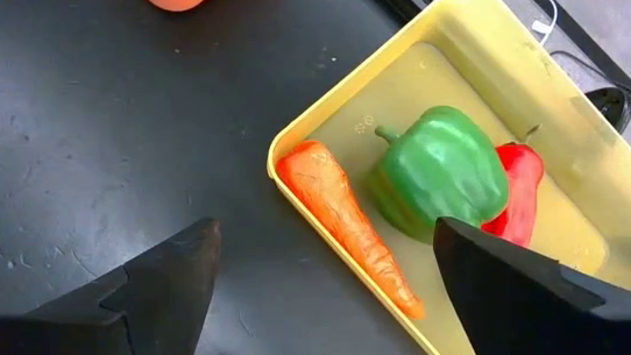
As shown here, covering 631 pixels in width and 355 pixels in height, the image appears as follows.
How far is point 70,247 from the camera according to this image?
9.25 inches

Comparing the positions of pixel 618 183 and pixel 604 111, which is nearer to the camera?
pixel 618 183

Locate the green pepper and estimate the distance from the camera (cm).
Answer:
(439, 182), 21.8 cm

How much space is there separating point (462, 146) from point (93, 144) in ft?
0.768

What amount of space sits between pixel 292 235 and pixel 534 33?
1454mm

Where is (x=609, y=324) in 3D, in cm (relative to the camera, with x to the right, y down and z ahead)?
(4.3, 2.1, 5.6)

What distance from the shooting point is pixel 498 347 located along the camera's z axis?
81mm

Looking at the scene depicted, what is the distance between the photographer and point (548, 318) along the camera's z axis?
0.220 ft

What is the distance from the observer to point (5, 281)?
0.738 feet

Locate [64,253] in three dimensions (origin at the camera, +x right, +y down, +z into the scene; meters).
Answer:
(-0.160, 0.048, 0.234)

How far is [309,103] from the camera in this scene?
279 mm

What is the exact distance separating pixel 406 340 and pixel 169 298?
0.238m

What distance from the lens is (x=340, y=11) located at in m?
0.294

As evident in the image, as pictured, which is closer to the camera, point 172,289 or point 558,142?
point 172,289

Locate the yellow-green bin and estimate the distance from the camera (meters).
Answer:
(582, 233), 0.308 meters

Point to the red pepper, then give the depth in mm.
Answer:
(519, 186), 265 mm

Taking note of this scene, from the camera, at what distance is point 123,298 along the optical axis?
6.1 cm

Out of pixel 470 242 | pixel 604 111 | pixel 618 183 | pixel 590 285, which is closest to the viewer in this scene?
pixel 590 285

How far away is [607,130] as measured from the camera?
0.253 meters
